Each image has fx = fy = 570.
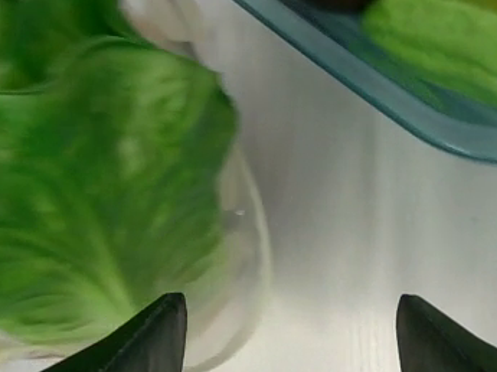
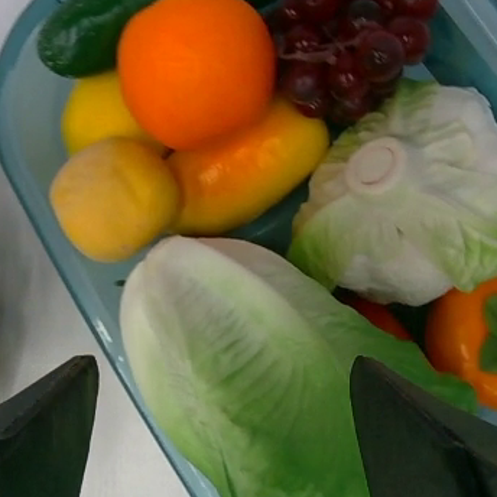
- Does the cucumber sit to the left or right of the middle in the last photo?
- left
